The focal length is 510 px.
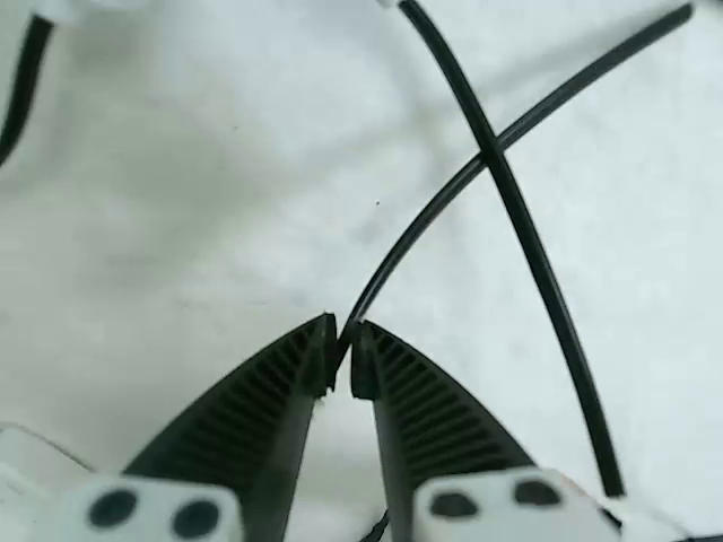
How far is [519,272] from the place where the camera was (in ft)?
0.54

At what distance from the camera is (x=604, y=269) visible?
16.6 centimetres

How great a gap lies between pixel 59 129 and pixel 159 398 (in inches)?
4.12

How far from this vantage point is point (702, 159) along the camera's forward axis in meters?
0.14

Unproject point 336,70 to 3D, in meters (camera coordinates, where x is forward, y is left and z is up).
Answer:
(0.127, 0.009, 0.050)

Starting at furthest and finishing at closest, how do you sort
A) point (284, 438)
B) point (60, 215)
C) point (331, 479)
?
point (331, 479) > point (60, 215) > point (284, 438)

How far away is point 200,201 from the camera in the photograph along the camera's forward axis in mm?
147

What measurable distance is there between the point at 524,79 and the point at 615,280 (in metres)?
0.08

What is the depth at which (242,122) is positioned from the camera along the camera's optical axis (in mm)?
134

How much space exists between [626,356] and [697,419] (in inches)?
2.18

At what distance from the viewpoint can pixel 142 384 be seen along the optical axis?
190 millimetres

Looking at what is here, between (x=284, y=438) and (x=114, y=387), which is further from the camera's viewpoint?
(x=114, y=387)

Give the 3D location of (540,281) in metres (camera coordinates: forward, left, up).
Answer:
(0.165, -0.054, -0.003)

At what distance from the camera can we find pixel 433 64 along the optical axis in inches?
4.98

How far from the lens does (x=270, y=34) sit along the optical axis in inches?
4.77

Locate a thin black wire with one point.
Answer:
(407, 235)

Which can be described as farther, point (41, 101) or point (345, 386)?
point (345, 386)

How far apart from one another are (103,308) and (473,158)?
12.8 centimetres
